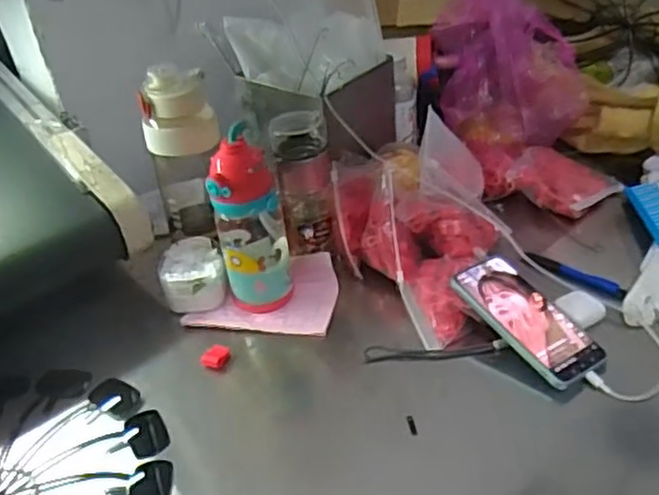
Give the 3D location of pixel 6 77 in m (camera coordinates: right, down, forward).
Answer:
(-0.465, -0.245, 0.991)

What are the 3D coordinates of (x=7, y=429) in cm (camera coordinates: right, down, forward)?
(-33.0, 18.6, 70.5)

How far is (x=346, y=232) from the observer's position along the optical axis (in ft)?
2.708

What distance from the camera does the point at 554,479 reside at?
1.166 meters

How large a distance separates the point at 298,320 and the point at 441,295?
16.8 cm

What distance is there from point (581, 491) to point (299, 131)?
794mm

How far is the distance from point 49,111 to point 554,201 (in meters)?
0.678

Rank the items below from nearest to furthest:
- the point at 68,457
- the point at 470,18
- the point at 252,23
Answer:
the point at 68,457, the point at 252,23, the point at 470,18

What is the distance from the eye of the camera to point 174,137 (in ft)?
2.631

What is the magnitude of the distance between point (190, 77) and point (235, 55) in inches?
4.93

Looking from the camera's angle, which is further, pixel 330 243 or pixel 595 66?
pixel 595 66

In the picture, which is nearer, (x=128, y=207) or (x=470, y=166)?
(x=128, y=207)

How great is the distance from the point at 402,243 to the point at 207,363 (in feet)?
0.834

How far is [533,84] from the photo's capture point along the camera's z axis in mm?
952

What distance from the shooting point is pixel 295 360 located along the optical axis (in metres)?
0.833

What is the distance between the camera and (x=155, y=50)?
1.041 metres

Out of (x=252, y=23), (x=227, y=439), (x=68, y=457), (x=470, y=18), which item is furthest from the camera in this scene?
(x=470, y=18)

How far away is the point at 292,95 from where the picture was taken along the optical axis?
34.04 inches

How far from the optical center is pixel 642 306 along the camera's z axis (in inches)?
29.17

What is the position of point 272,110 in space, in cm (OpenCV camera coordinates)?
(-7.3, -17.7, 89.5)

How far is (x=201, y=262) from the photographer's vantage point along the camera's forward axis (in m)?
0.822

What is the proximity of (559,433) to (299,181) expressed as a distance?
0.691m
